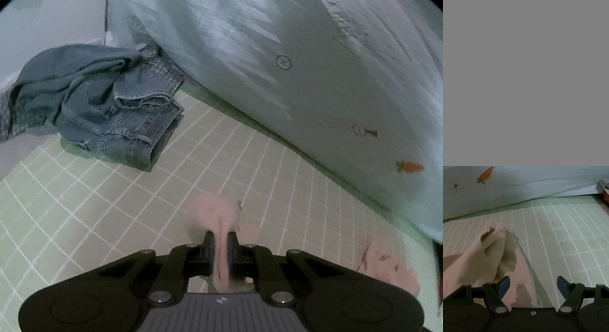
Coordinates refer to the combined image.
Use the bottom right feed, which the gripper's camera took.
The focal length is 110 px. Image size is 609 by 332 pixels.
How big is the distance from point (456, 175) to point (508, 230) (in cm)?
26.2

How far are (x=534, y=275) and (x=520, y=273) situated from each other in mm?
27

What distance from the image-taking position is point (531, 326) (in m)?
0.043

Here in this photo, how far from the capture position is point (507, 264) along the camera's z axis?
0.754 ft

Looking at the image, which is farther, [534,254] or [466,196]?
[466,196]

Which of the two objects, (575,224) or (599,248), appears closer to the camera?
(599,248)

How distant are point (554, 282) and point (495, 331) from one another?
17.6 cm

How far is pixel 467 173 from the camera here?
0.249 meters

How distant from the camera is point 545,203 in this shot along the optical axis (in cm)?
39.6

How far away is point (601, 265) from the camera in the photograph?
0.684ft

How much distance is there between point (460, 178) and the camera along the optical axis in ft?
0.839

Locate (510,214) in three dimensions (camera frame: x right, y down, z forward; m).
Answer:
(-0.053, -0.116, 0.365)

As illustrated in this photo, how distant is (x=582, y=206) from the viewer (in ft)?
1.244

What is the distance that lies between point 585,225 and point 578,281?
19.1 cm

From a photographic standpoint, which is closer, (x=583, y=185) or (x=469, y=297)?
(x=469, y=297)

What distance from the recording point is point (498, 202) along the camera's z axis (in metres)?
0.383

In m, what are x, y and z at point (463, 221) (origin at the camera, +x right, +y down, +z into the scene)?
(-0.249, -0.109, 0.382)

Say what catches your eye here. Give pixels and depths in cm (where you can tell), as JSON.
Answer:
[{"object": "green grid-patterned sheet", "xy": [577, 236], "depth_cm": 27.3}, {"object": "pink garment", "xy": [472, 260]}]
